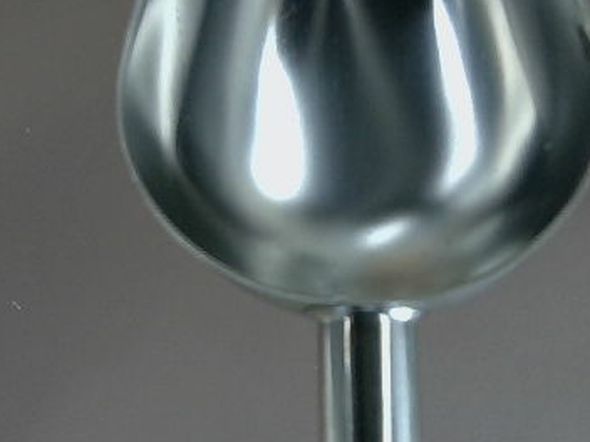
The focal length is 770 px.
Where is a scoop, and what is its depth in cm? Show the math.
Position in the image: (361, 96)
Edges: (146, 192), (575, 192)
Span in pixels = 575 - 146 = 429 px
Physical span ≈ 7.8 cm
Distance = focal length · physical span / span in pixels = 770 · 7.8 / 429 = 14.0 cm
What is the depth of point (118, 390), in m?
0.404
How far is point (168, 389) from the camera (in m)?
0.404
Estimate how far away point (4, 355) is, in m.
0.405
